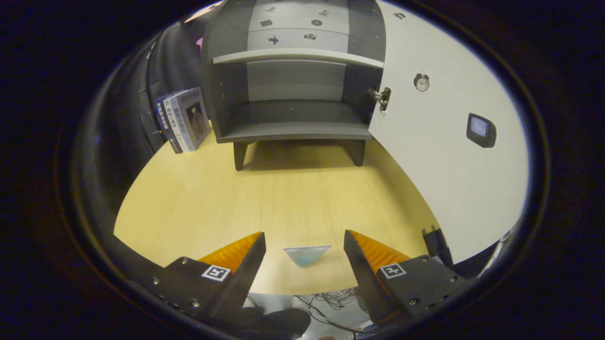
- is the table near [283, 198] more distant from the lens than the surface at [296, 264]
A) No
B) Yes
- B) Yes
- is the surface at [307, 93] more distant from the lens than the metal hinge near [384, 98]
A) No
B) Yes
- B) Yes
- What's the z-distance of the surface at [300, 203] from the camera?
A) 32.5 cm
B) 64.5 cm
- A) 32.5 cm
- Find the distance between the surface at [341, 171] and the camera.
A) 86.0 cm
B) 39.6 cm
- B) 39.6 cm
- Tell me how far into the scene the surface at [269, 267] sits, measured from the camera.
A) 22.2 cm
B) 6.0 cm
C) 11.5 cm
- A) 22.2 cm
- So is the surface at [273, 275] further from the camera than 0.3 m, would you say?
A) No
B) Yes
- A) No
